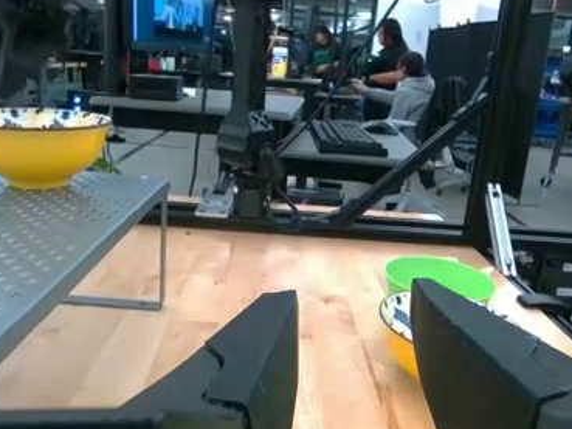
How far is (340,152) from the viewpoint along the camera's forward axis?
3.676ft

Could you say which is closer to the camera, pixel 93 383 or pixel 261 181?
pixel 93 383

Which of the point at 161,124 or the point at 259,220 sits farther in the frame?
the point at 161,124

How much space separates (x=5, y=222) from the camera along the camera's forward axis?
33.9cm

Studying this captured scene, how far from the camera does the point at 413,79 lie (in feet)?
11.278

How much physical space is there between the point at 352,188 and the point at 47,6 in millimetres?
837

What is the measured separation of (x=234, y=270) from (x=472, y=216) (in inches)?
15.34

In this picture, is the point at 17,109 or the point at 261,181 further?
the point at 261,181

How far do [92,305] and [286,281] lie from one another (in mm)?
223

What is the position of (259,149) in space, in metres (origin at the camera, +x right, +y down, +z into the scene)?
(-0.039, -0.098, 0.756)

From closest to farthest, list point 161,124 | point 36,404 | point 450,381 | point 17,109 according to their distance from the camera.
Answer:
1. point 450,381
2. point 36,404
3. point 17,109
4. point 161,124

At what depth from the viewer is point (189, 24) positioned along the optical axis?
1.396m

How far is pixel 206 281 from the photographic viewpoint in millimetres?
607

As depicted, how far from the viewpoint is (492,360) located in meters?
0.068

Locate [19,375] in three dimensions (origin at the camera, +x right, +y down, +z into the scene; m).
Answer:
(-0.213, 0.129, 0.407)

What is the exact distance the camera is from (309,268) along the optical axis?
2.189ft

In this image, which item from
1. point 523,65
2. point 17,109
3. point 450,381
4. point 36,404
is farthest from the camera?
point 523,65

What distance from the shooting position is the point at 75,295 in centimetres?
54.8

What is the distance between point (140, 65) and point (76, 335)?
2.969ft

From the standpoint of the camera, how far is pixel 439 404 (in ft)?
0.291

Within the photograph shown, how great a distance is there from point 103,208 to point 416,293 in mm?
335

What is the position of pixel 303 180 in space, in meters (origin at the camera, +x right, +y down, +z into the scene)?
(0.041, -0.080, 1.170)

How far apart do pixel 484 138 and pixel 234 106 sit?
37.9 centimetres
